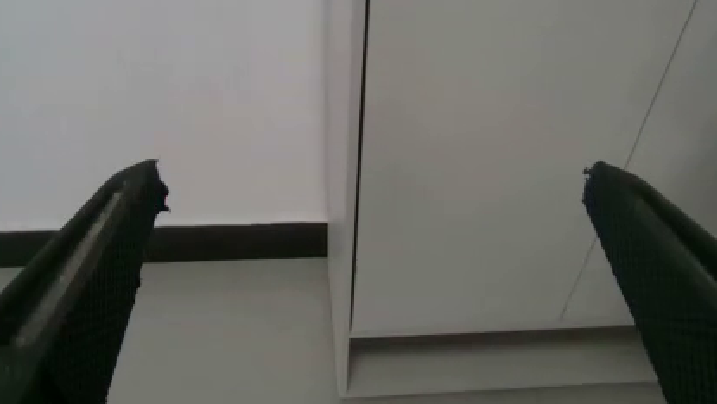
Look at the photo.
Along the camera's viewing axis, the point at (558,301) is 73.8 centimeters out.
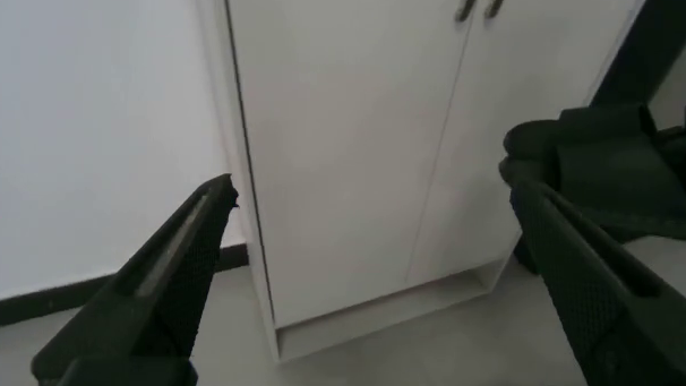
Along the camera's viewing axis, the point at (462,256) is 83.4 centimeters out.
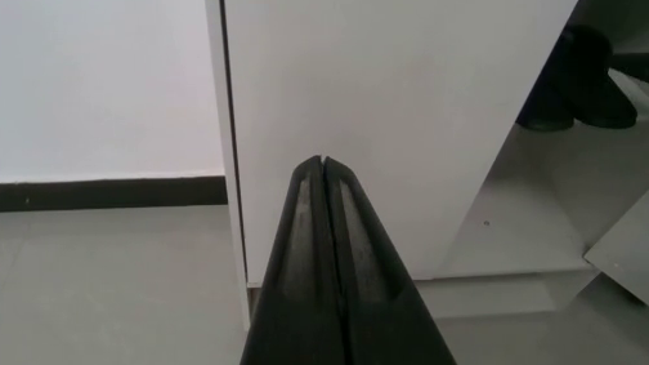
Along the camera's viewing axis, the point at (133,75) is 63.3 centimeters out.
